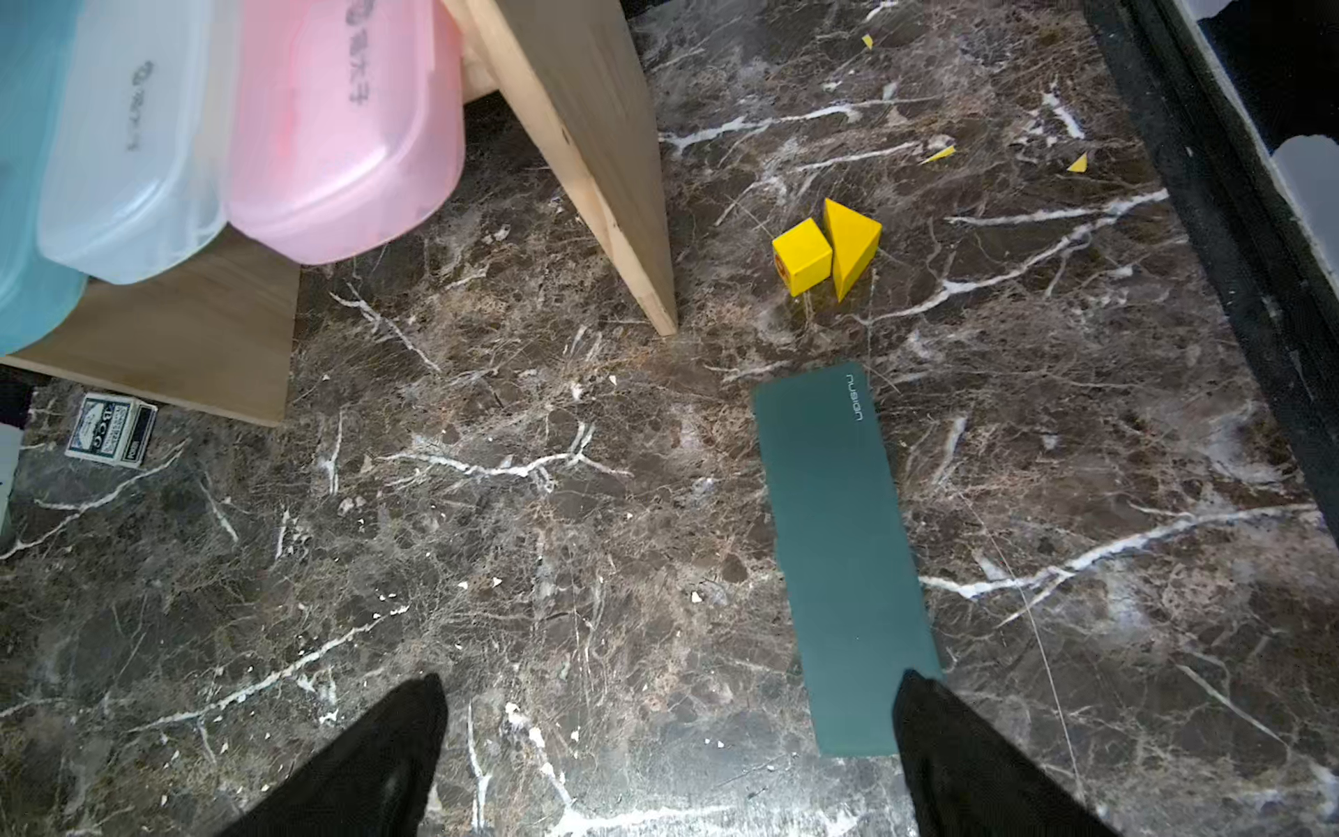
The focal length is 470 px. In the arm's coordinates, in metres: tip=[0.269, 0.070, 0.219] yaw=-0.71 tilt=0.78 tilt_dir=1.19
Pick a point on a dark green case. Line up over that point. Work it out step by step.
Dark green case: at (844, 553)
Where the gripper would land: (769, 611)
Error right in the image ~ 0.045 m
Error up in the image ~ 0.031 m
Image right, in the arm's axes = (cos(yaw), sin(yaw)) = (cos(-0.71), sin(-0.71)) = (0.758, -0.652)
Image up, in the arm's axes = (-sin(yaw), cos(yaw)) = (0.652, 0.758)
Move = error right * image right + error up * image up = 0.045 * (0.758, -0.652) + 0.031 * (0.652, 0.758) = (0.054, -0.006) m
Goal = tip + move = (0.269, 0.070) + (0.054, -0.006) = (0.323, 0.064) m
Distance to move = sqrt(0.054**2 + (-0.006)**2) = 0.054 m
Lined up already (within 0.02 m)? 0.054 >= 0.02, so no
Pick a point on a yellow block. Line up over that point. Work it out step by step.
Yellow block: at (802, 248)
Where the gripper would land: (769, 611)
Error right in the image ~ 0.034 m
Error up in the image ~ 0.210 m
Image right, in the arm's axes = (cos(yaw), sin(yaw)) = (cos(-0.71), sin(-0.71)) = (0.758, -0.652)
Image up, in the arm's axes = (-sin(yaw), cos(yaw)) = (0.652, 0.758)
Move = error right * image right + error up * image up = 0.034 * (0.758, -0.652) + 0.210 * (0.652, 0.758) = (0.163, 0.137) m
Goal = tip + move = (0.269, 0.070) + (0.163, 0.137) = (0.432, 0.207) m
Distance to move = sqrt(0.163**2 + 0.137**2) = 0.213 m
Lined up already (within 0.02 m)? 0.213 >= 0.02, so no
